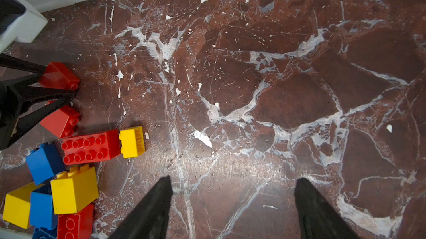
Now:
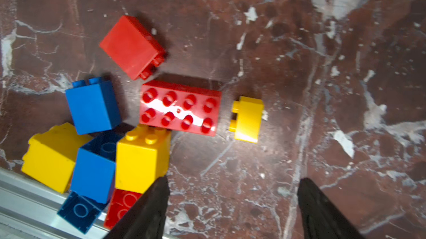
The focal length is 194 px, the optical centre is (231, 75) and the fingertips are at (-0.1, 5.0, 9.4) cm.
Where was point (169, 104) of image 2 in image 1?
[77, 146]
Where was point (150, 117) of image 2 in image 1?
[69, 158]
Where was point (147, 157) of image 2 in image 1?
[68, 185]
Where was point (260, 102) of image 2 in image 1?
[135, 127]
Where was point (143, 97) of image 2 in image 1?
[64, 146]
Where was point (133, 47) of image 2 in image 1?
[56, 118]
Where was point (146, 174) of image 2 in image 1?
[70, 198]
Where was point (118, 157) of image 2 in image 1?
[53, 190]
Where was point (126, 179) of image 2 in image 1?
[60, 206]
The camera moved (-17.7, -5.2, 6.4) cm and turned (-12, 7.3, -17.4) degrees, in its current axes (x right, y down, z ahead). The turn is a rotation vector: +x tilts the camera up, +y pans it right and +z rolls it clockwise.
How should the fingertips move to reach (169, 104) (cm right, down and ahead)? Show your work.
In image 1: (77, 146)
Lens distortion: small
Without the rotation = (77, 146) rotated by (12, -7.3, 17.4) degrees = (28, 52)
Parallax in x = 28 - 169 = -141 px
Pixels from centre = 28 - 231 = -203 px
Depth = (focal length · move right - pixels from centre · move ahead) / parallax = (194 · (-17.7) - (-203) · 6.4) / (-141) = (-3433.8 - (-1299.2)) / (-141) = -2134.6 / (-141) = 15.1 cm
Right of the camera ≈ -4.8 cm
Down from the camera ≈ 2.1 cm
From the fingertips = (right, down, depth) - fingertips = (-4.8, 2.1, 15.1) - (-0.1, 5.0, 9.4) = (-4.7, -2.9, 5.7) cm
Is that point where the fingertips would close? no
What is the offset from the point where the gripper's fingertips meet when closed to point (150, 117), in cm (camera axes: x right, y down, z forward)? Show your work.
In image 1: (69, 158)
Lens distortion: small
Without the rotation = (69, 158) rotated by (12, -7.3, 17.4) degrees = (17, 62)
Parallax in x = 17 - 150 = -133 px
Pixels from centre = 17 - 231 = -214 px
Depth = (focal length · move right - pixels from centre · move ahead) / parallax = (194 · (-17.7) - (-214) · 6.4) / (-133) = (-3433.8 - (-1369.6)) / (-133) = -2064.2 / (-133) = 15.5 cm
Right of the camera ≈ -6.5 cm
Down from the camera ≈ 3.1 cm
From the fingertips = (right, down, depth) - fingertips = (-6.5, 3.1, 15.5) - (-0.1, 5.0, 9.4) = (-6.4, -1.9, 6.1) cm
Is that point where the fingertips would close? no
